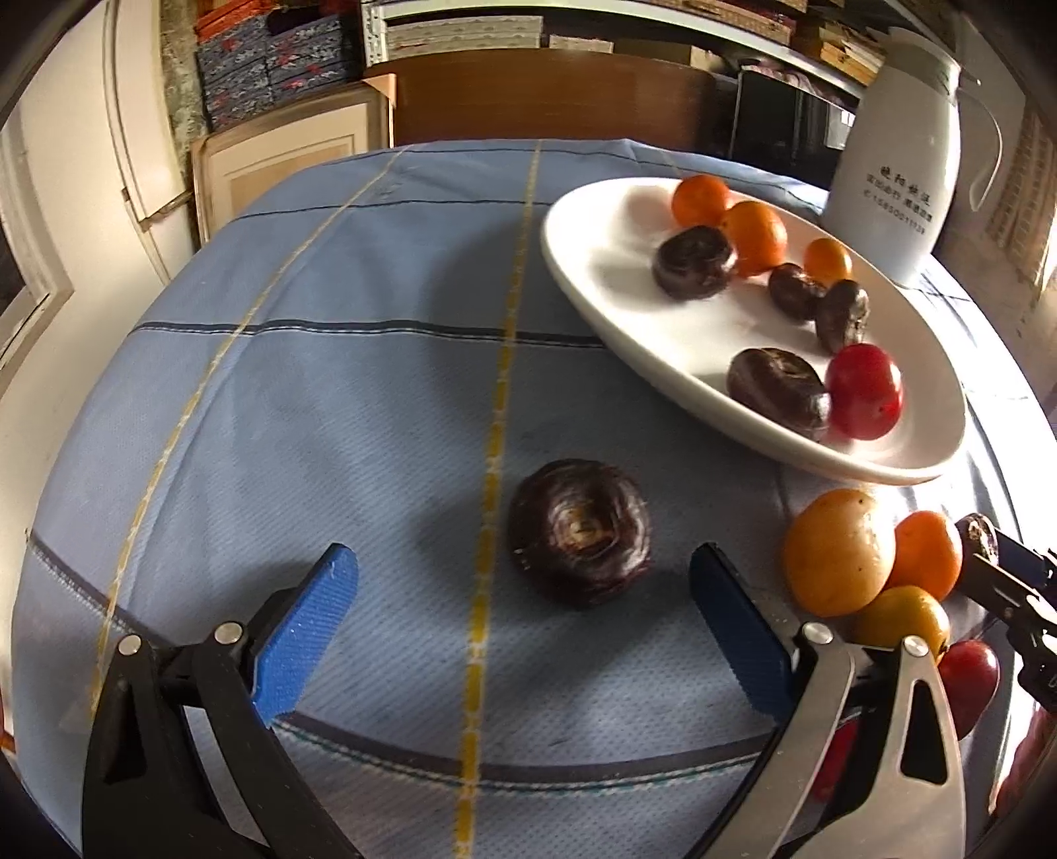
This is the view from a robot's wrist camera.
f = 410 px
Operator: Report the depth value at the small orange fruit at 750,224. (in inches)
Robot: Roughly 7.1 inches from the viewpoint.
Operator: Find the true width of the large dark fruit at 578,526. (in inches)
Robot: My estimate is 1.5 inches.
Operator: Of the white plate at 603,230 and the large dark fruit at 578,526, which lies nearer to the camera?
Robot: The large dark fruit.
Operator: Distance, the white plate at 603,230 to the large dark fruit at 578,526, in inches?
Robot: Just about 7.2 inches.
Operator: The big yellow fruit at 838,553 from the small orange fruit at 750,224, distance, in inches?
Robot: About 7.2 inches, straight-line.
